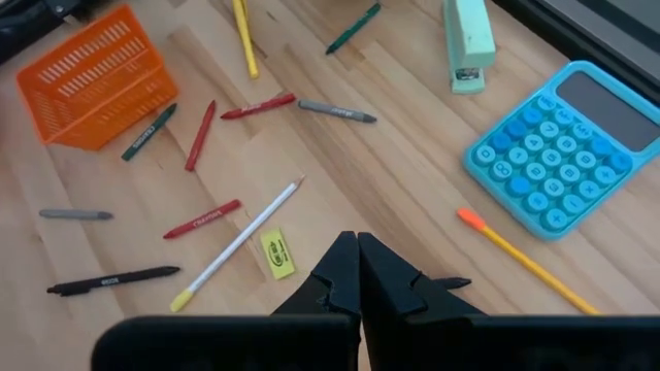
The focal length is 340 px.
| dist the spot at pixel (276,220) to the spot at pixel (345,149) (cm) | 10.2 |
| the spot at pixel (534,139) depth (cm) | 30.1 |
| the spot at pixel (345,149) depth (from camera) (cm) | 35.3 |
| the spot at pixel (486,122) camera distance (cm) | 34.0 |
| the spot at pixel (107,109) camera depth (cm) | 35.3 |
| Euclidean the spot at pixel (225,111)–the spot at pixel (534,139) (cm) | 32.2 |
| the spot at pixel (378,171) observed depth (cm) | 34.0 |
| distance from camera to the spot at pixel (276,220) (cm) | 34.0 |
